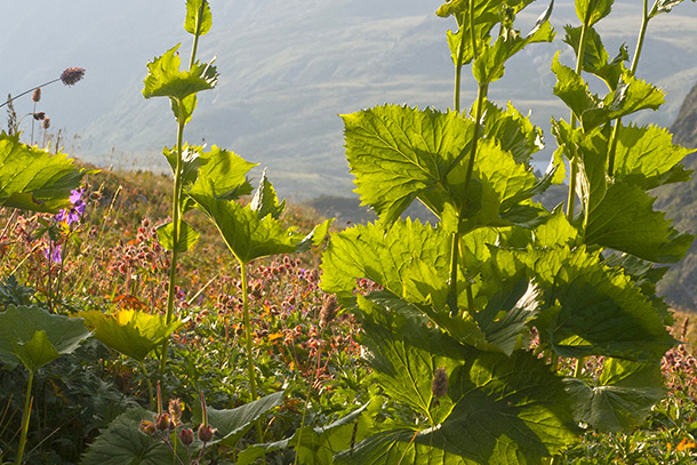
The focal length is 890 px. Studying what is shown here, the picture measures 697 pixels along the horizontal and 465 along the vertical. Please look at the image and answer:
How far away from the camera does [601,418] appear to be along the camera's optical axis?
2.96 m

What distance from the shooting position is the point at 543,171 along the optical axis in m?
3.40

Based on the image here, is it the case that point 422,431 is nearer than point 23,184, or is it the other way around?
point 422,431

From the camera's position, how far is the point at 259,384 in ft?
16.1

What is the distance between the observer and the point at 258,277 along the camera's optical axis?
7014 mm

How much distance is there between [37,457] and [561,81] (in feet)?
8.95

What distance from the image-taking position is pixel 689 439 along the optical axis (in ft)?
17.5

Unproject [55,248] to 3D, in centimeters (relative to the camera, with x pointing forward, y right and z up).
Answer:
(585, -189, -9)

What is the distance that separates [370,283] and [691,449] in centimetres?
292

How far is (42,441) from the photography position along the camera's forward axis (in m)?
4.06

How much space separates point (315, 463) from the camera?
3.38 meters

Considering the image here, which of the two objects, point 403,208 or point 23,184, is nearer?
point 403,208

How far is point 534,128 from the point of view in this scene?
10.5ft

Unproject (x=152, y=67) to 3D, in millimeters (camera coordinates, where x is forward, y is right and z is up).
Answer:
(3631, -804, 680)

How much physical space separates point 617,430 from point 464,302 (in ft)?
2.07

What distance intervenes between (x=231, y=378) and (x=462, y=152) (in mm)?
2573

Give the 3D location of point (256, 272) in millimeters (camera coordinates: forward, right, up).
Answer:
(7220, -731, -306)

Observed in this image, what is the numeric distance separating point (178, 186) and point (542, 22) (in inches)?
66.8

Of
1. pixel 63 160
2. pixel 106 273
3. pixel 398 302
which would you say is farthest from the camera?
pixel 106 273

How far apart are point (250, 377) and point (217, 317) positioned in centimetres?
213

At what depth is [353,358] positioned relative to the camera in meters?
5.79

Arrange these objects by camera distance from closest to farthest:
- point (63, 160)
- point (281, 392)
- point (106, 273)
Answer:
1. point (281, 392)
2. point (63, 160)
3. point (106, 273)
